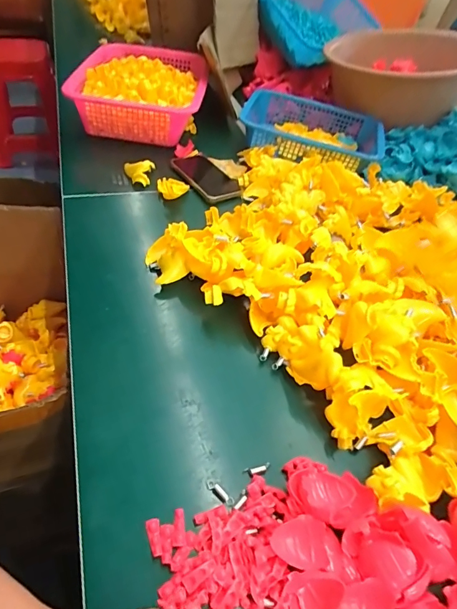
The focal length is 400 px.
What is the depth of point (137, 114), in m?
0.83
